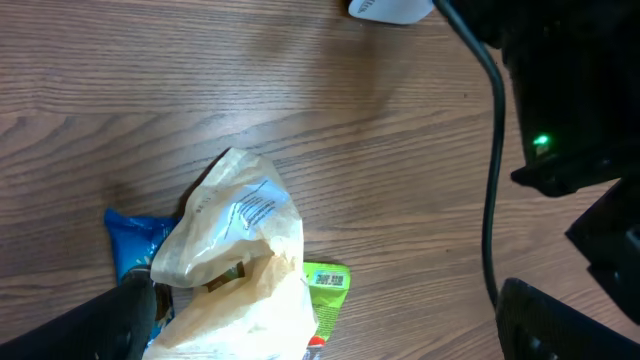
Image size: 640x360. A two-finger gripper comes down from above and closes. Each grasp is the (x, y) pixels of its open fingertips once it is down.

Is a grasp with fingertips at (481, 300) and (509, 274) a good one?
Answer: No

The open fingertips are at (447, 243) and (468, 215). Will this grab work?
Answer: No

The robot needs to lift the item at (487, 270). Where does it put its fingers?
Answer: [[463, 280], [494, 257]]

